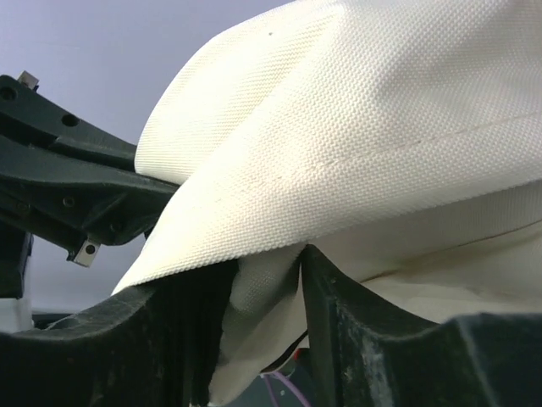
The scene depth at the point at (52, 161) is 19 centimeters.
The camera is separated from the point at (133, 202) by 20 centimeters.
In this photo, of the point at (360, 114) and the point at (135, 124), the more distant one is the point at (135, 124).
The 3D distance between the point at (52, 161) and the point at (135, 124) comes to 47 centimeters.
